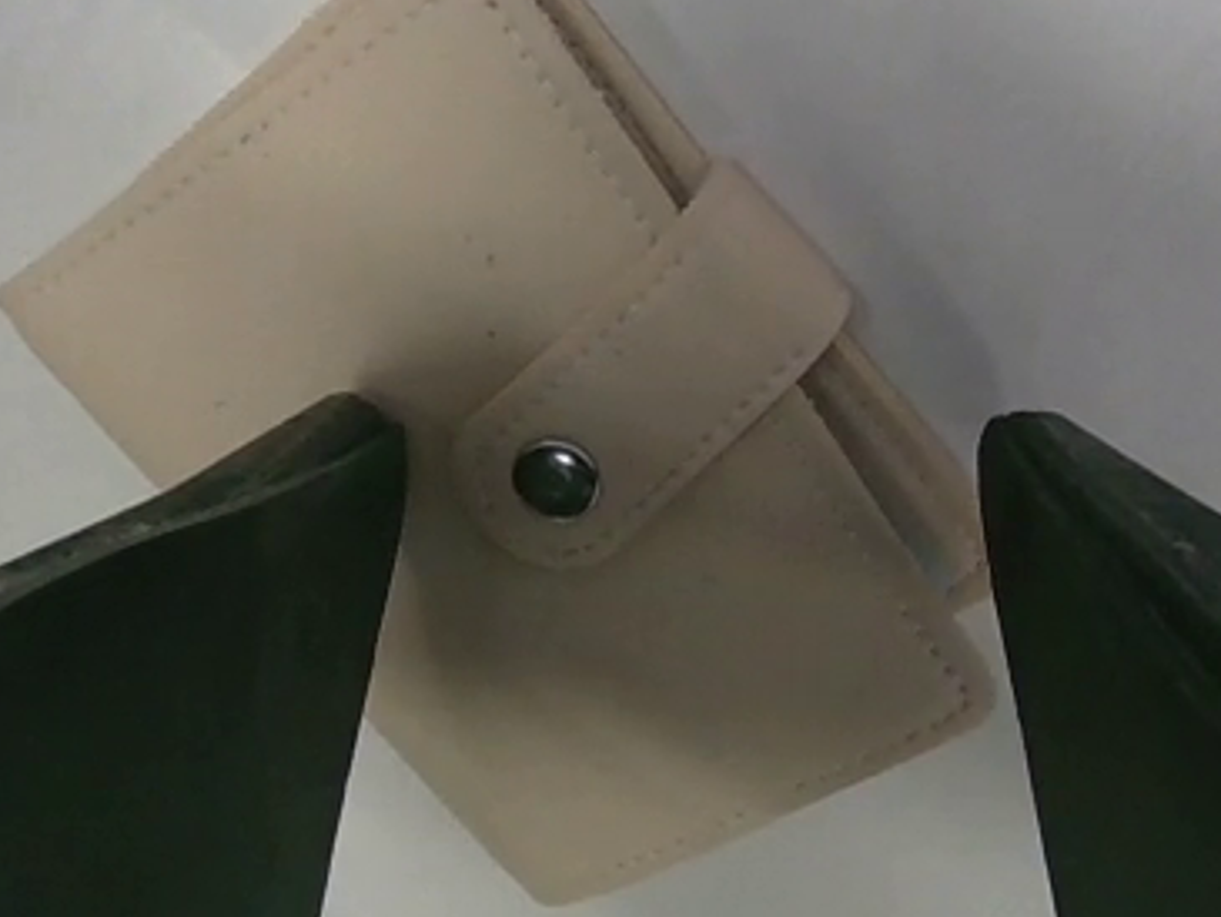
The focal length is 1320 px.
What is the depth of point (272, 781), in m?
0.105
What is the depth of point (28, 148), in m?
0.161
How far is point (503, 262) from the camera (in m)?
0.142
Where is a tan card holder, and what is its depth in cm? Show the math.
Position in the image: (690, 540)
Edge pixels: (234, 90), (860, 777)
Size in pixels = sqrt((860 - 234)^2 + (777 - 90)^2) = 929 px
Real size ≈ 10.7 cm
Depth = focal length * real size / size in pixels = 1320 * 10.7 / 929 = 15.2 cm
